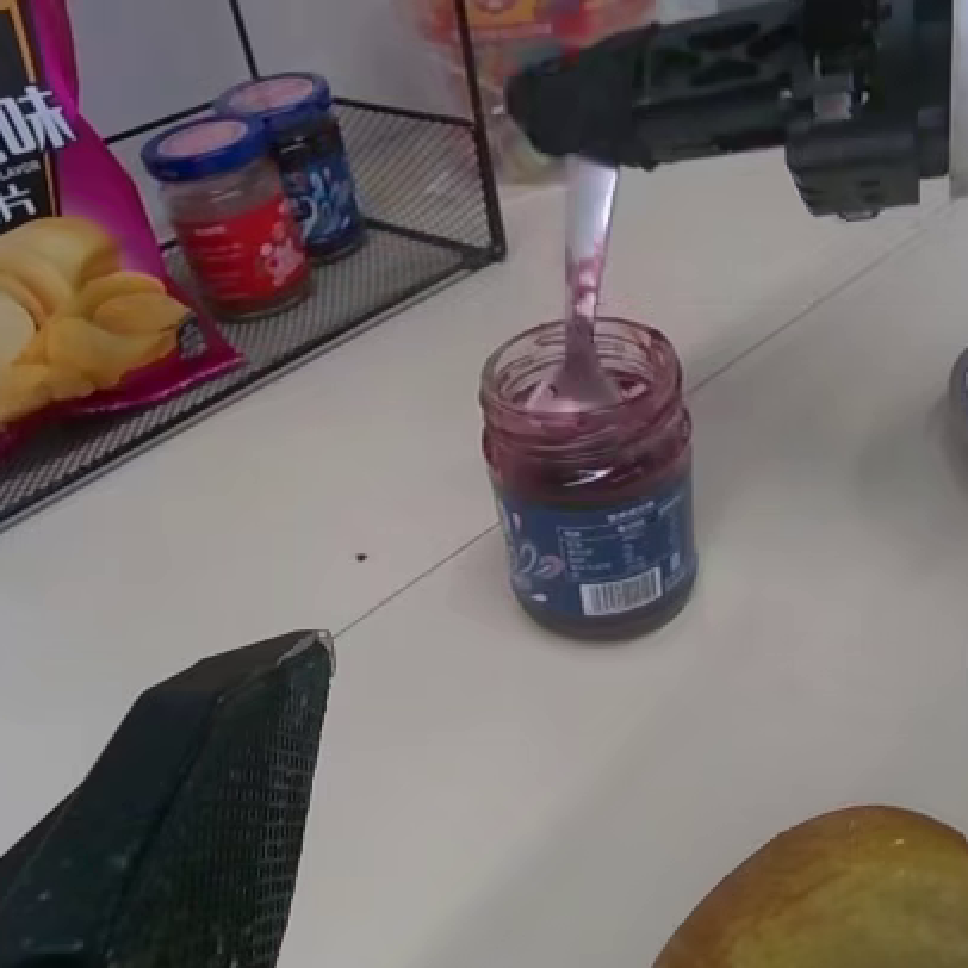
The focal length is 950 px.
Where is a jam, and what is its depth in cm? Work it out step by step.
Pixel: (592, 482)
Edge pixels: (493, 484), (691, 475)
Span in pixels = sqrt((691 - 493)^2 + (484 - 475)^2) = 198 px
Physical span: about 5.4 cm
Depth = focal length * physical span / span in pixels = 950 * 5.4 / 198 = 25.9 cm
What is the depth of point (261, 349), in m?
0.45
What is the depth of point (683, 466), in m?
0.26
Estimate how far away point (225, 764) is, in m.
0.07
